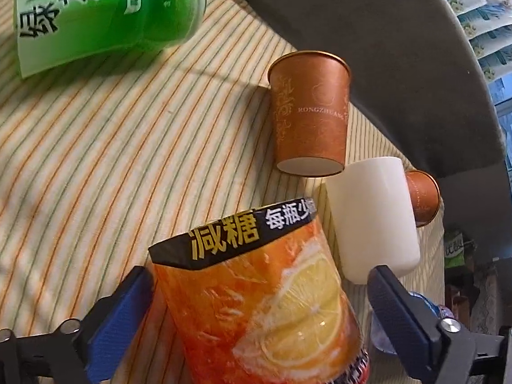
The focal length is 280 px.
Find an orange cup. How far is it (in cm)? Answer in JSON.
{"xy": [310, 81], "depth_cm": 18.7}
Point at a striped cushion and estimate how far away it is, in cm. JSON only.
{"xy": [43, 185], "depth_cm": 10.7}
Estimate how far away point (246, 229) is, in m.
0.090
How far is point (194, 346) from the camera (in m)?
0.092
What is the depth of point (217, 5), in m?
0.226
